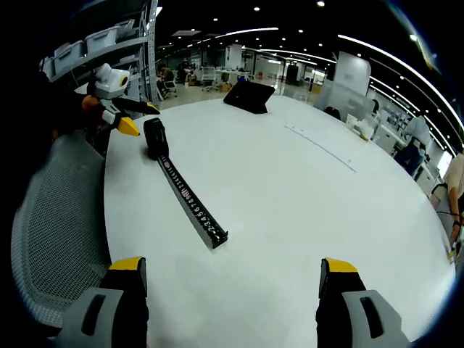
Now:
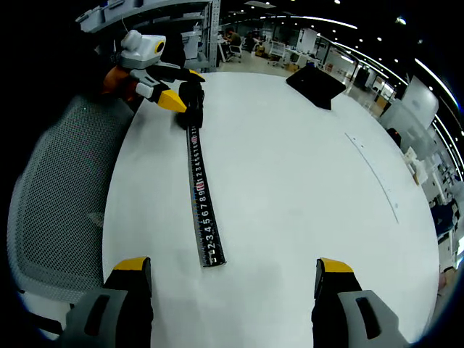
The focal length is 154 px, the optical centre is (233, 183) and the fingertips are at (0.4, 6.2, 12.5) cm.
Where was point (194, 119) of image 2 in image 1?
[161, 151]
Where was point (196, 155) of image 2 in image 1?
[174, 174]
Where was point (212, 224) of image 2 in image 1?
[215, 226]
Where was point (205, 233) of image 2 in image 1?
[213, 235]
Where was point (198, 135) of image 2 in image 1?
[169, 160]
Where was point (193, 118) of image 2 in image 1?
[160, 150]
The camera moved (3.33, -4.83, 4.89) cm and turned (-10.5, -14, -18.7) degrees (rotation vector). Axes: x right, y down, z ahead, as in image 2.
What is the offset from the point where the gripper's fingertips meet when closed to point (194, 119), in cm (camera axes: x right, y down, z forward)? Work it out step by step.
Match in image 1: (161, 151)
Lens distortion: too large to triangulate
Depth by eye ≈ 26.9 cm
Right of the camera ≈ -7.4 cm
Down from the camera ≈ -12.2 cm
From the fingertips = (right, down, depth) - fingertips = (-7.4, -12.2, 26.9) - (0.4, 6.2, 12.5) = (-7.8, -18.4, 14.4) cm
Would the fingertips close on that exact spot? no
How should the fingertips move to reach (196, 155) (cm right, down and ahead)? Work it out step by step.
Match in image 1: (174, 174)
Lens distortion: too large to triangulate
Depth by eye ≈ 22.9 cm
Right of the camera ≈ -5.6 cm
Down from the camera ≈ -4.4 cm
From the fingertips = (right, down, depth) - fingertips = (-5.6, -4.4, 22.9) - (0.4, 6.2, 12.5) = (-6.0, -10.6, 10.4) cm
Would the fingertips close on that exact spot? no
